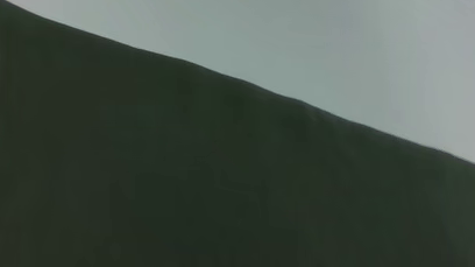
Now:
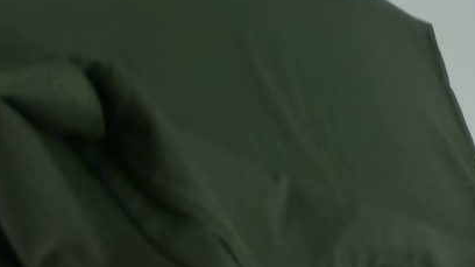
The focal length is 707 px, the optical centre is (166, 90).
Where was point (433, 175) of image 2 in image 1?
out of view
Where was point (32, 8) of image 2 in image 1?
out of view
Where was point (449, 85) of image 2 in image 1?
out of view
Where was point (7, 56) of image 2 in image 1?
out of view
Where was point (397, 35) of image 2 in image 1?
out of view
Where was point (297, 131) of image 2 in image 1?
out of view
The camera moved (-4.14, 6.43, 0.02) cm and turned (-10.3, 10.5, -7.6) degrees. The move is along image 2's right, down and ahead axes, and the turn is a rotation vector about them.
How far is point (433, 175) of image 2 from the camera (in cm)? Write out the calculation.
Match in image 1: out of view, so can't triangulate
Depth ≈ 52.2 cm
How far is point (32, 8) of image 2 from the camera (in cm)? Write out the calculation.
Match in image 1: out of view, so can't triangulate
Depth ≈ 30.3 cm
